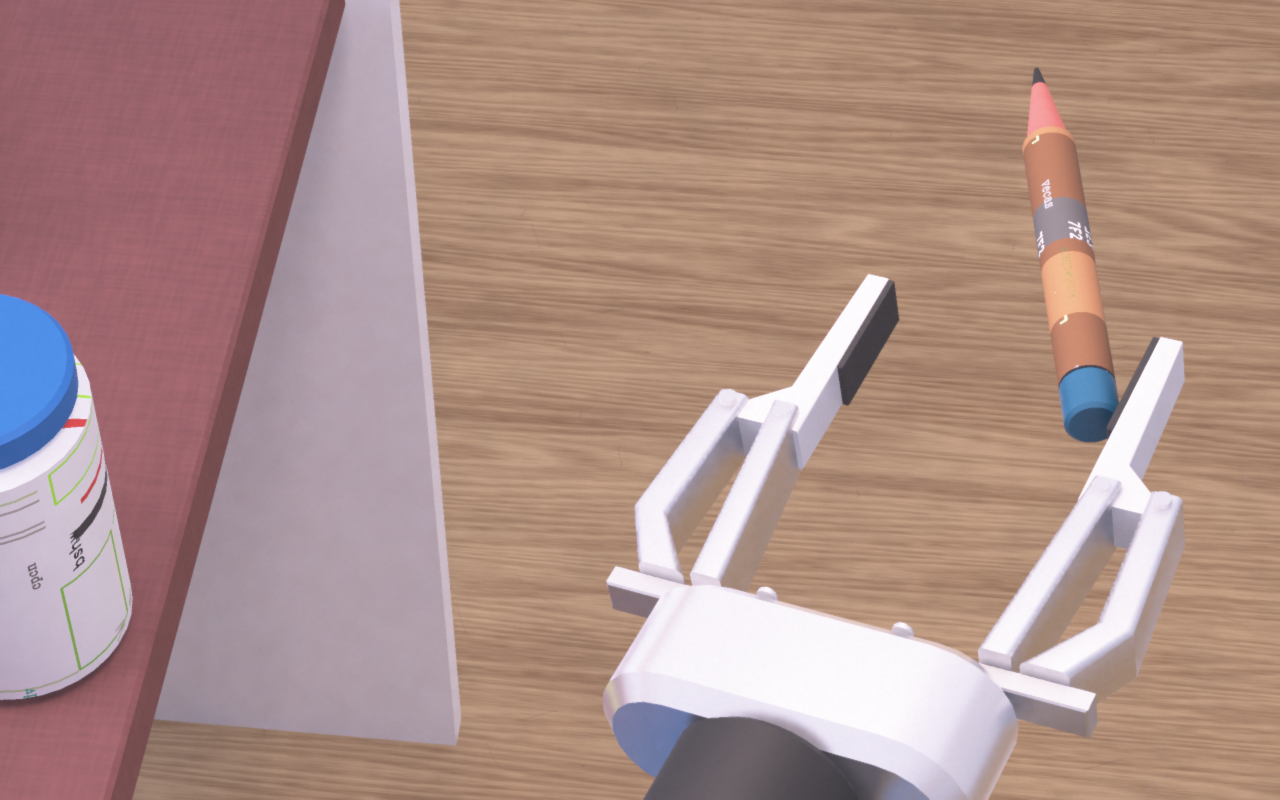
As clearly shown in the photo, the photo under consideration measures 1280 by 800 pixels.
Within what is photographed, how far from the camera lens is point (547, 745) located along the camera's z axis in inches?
74.51

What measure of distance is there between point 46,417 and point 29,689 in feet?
0.409

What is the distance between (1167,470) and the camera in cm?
203.3

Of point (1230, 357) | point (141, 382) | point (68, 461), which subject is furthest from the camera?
point (1230, 357)

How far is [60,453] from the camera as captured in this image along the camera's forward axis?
3.421 ft

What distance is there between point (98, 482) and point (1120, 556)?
1.033 meters

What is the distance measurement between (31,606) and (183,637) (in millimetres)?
772

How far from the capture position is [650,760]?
0.734m

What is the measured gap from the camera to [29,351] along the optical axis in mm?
1048

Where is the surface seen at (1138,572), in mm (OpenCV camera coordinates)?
(115, 40, 731)

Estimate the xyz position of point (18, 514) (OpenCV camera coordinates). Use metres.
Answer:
(-0.204, 0.038, 1.044)

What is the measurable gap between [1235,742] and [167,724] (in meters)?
0.637

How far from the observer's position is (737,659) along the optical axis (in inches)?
28.16

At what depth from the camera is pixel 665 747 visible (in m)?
0.727

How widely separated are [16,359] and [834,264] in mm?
1168

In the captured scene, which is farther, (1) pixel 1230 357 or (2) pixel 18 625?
(1) pixel 1230 357

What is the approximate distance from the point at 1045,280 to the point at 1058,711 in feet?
0.465

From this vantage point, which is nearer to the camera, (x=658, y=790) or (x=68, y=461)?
(x=658, y=790)

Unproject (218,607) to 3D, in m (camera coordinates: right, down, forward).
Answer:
(-0.241, 0.119, 1.820)

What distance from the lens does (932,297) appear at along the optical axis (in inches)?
84.20

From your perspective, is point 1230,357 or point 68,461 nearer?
point 68,461

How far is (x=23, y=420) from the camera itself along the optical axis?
1.027m

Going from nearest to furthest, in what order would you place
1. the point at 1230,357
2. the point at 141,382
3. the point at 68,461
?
the point at 68,461
the point at 141,382
the point at 1230,357
